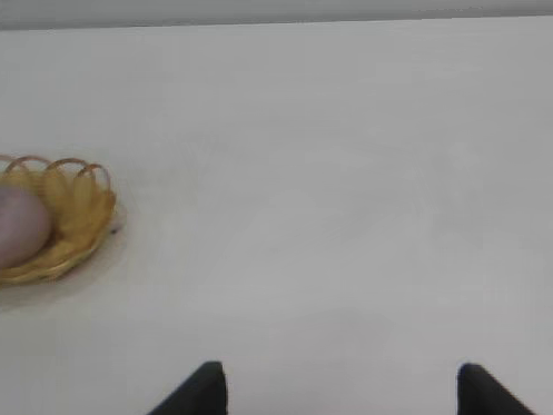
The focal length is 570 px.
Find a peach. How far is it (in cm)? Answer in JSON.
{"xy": [9, 226], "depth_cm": 38.9}
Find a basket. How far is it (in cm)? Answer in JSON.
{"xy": [79, 217], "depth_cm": 43.3}
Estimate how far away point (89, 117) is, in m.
0.535
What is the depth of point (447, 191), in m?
0.463
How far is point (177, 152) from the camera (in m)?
0.501
